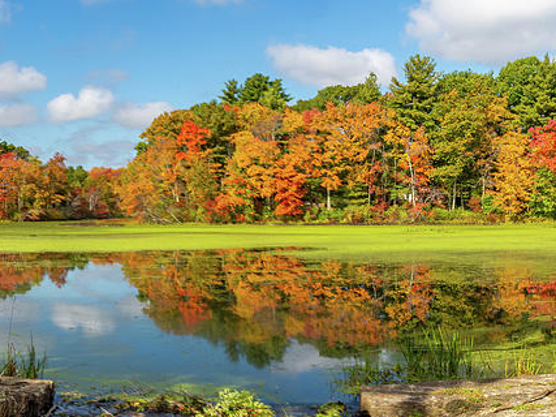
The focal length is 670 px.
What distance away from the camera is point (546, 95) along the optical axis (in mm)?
49075

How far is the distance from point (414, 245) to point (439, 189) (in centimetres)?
2228

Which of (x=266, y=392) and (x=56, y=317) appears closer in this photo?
(x=266, y=392)

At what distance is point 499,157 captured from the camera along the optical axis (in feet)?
148

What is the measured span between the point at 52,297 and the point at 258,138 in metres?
32.9

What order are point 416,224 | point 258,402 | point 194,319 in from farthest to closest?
point 416,224, point 194,319, point 258,402

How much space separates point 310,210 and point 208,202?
6.84m

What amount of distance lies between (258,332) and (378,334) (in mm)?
1685

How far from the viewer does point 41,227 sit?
1669 inches

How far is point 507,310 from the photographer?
11328 mm

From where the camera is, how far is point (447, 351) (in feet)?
27.2

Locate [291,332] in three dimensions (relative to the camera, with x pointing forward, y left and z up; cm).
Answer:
(969, -17, -180)

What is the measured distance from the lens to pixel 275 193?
44260 millimetres

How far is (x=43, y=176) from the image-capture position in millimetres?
56063

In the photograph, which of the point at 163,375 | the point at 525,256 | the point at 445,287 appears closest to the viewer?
the point at 163,375

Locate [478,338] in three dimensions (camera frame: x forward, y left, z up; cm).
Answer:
(931, -267, -175)

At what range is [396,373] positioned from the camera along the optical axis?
24.7 feet

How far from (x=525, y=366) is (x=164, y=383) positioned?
398 centimetres

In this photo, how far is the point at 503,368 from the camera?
7890 mm

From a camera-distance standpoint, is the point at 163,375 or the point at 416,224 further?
the point at 416,224

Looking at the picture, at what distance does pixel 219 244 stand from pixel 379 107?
23.0 m

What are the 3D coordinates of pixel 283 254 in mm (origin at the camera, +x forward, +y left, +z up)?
(21575, -132, -1491)

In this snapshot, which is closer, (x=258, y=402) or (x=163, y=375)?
(x=258, y=402)
